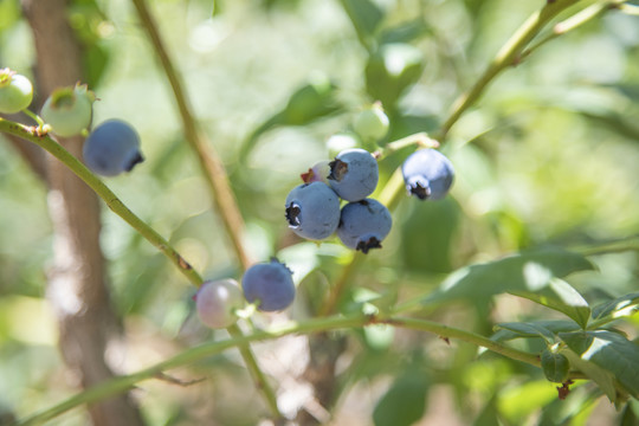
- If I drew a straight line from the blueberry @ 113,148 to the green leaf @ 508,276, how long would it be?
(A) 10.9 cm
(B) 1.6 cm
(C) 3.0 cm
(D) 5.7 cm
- A
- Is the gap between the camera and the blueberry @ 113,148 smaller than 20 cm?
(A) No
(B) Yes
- A
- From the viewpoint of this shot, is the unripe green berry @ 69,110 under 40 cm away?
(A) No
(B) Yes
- B
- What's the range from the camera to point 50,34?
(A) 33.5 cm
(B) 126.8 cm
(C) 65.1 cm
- A
